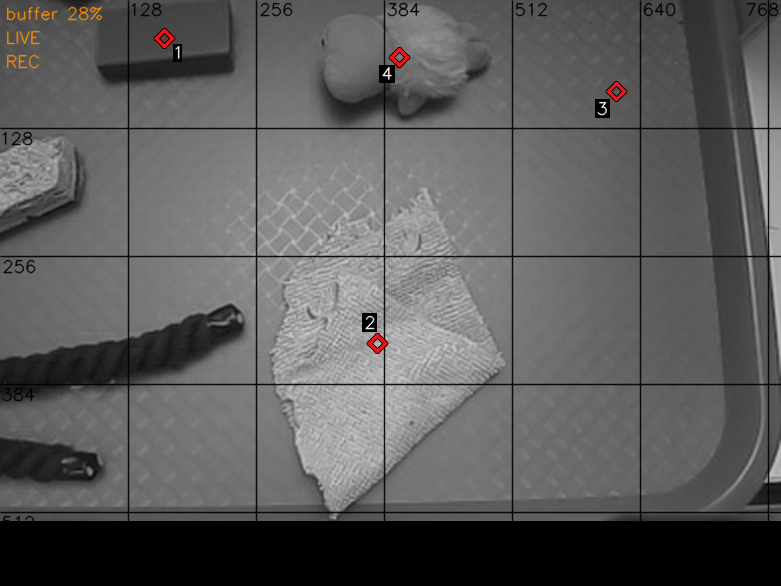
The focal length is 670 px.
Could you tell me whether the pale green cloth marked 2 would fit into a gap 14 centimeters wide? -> Yes.
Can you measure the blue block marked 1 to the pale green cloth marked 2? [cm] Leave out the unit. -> 16.5
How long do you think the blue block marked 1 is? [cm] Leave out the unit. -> 6.1
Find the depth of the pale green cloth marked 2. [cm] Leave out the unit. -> 28.1
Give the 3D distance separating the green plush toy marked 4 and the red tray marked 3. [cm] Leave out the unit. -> 10.7
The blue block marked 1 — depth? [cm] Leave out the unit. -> 29.2
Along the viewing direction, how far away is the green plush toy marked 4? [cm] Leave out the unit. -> 27.3
